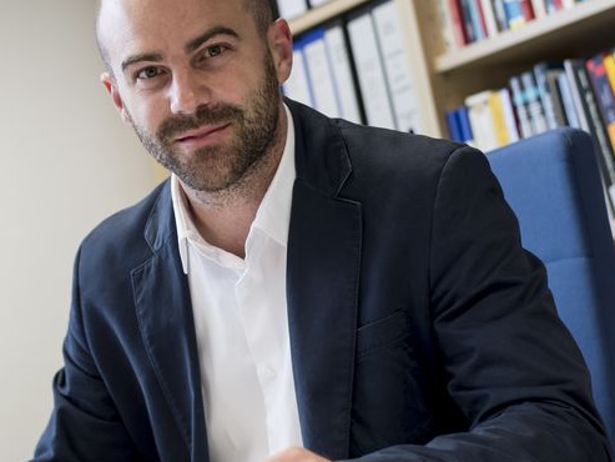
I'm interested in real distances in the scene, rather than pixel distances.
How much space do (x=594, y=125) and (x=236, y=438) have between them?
3.69 feet

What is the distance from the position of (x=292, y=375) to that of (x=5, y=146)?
1842 mm

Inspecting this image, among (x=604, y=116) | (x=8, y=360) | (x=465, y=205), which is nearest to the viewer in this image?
(x=465, y=205)

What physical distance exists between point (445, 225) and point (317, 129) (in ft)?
0.77

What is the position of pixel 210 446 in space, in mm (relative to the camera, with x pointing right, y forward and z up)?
(-107, 1472, -235)

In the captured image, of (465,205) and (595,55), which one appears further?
(595,55)

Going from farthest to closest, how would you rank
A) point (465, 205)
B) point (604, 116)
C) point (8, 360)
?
point (8, 360)
point (604, 116)
point (465, 205)

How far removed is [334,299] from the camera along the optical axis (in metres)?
1.36

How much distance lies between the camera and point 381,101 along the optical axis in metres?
2.75

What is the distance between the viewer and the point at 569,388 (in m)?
1.21

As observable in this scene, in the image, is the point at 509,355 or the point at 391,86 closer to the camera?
the point at 509,355

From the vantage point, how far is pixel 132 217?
1.61 m

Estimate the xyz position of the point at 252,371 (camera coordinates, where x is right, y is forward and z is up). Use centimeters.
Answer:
(-6, 147, -15)

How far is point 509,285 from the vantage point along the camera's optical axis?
129 cm

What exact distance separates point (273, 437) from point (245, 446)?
4cm

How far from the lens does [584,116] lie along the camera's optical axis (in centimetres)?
237

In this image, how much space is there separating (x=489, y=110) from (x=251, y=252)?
1147 millimetres

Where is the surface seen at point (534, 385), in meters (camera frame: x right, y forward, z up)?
(0.20, 1.21, -0.14)

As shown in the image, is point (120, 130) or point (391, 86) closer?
point (391, 86)

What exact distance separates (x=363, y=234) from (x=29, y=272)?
187 centimetres

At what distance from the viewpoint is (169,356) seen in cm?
146

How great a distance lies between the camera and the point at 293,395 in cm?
144

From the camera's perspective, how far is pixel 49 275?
10.3ft
